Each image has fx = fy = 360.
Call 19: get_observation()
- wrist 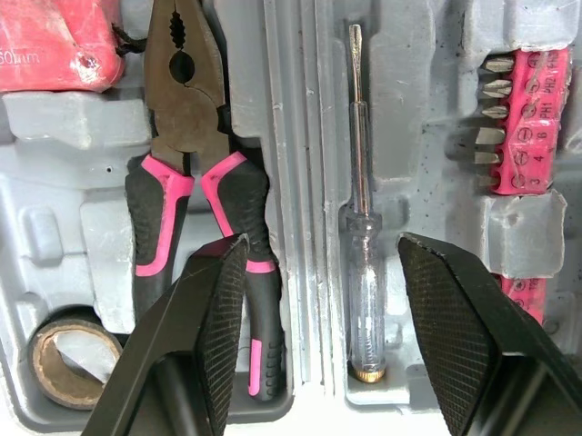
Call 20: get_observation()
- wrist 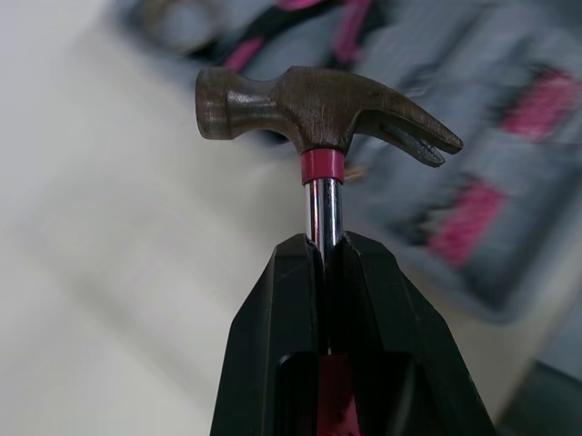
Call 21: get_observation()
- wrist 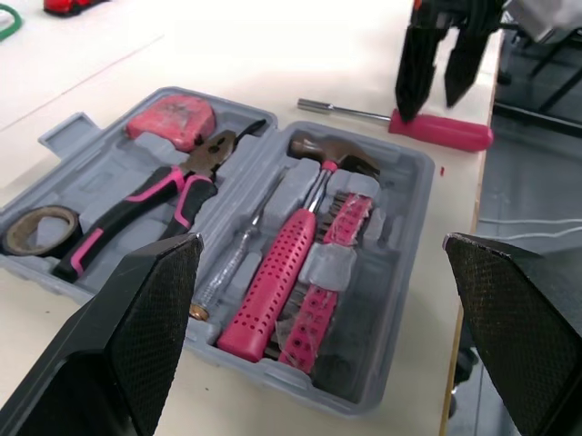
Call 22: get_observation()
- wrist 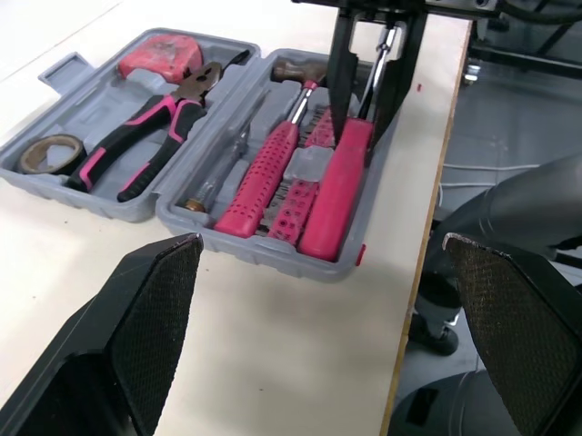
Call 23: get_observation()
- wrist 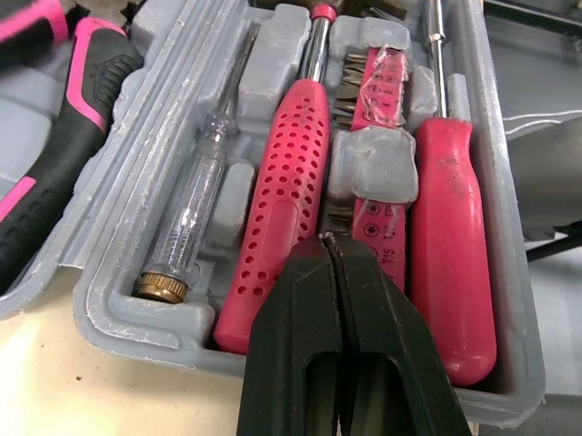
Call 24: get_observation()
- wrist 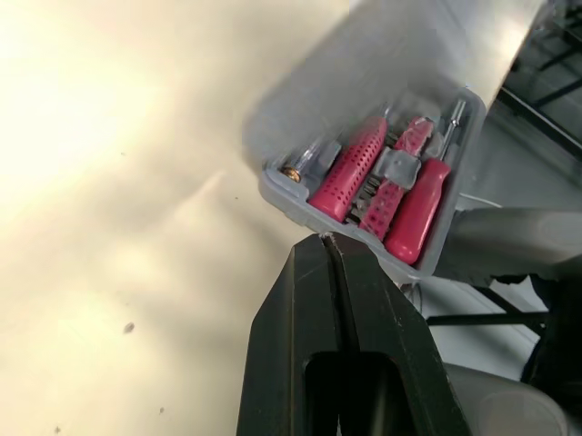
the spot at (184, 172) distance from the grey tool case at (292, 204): 6.5 cm
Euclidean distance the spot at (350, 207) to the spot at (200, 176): 9.2 cm
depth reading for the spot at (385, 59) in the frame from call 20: 18.4 cm
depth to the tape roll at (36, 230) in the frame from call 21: 22.1 cm
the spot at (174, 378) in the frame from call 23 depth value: 9.7 cm
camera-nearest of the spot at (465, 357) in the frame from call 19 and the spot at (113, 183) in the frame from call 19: the spot at (465, 357) in the frame from call 19
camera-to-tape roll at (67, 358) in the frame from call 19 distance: 14.6 cm
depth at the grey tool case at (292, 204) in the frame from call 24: 20.3 cm
